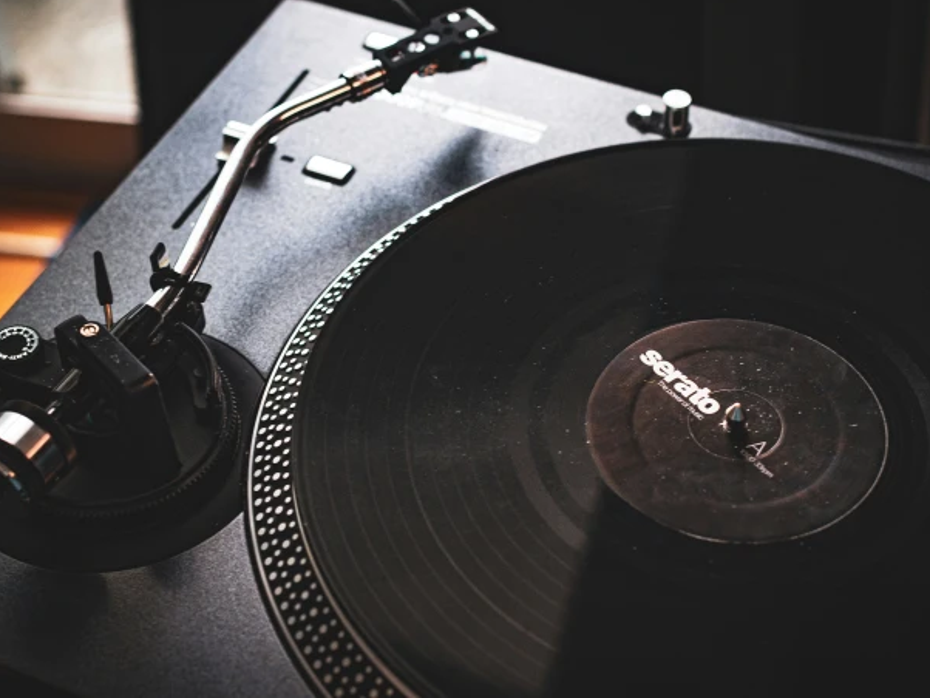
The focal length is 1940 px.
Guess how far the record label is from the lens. Looks like 639mm.
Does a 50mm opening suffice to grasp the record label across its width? No
